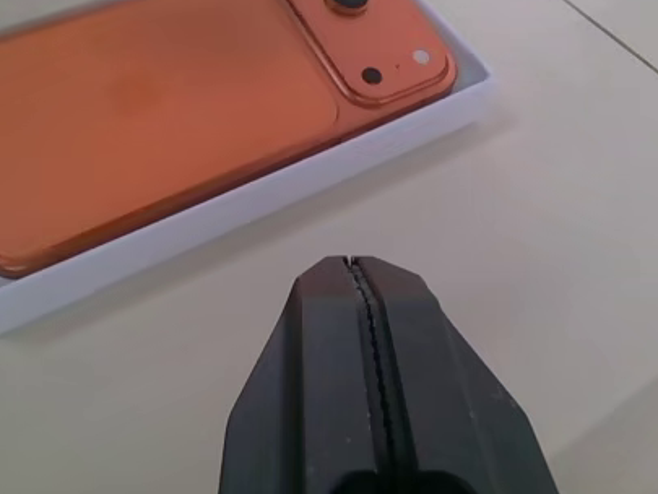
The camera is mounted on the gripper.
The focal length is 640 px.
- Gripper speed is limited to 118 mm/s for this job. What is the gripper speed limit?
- The gripper speed limit is 118 mm/s.
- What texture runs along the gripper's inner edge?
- Small jagged ridges
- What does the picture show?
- A dark gripper points toward an orange phone lying in a white box on a pale surface.
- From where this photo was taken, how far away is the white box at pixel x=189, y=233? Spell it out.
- One hundred eighty-eight millimetres
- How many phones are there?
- There is one phone.
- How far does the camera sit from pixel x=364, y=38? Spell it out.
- Two hundred fifteen millimetres
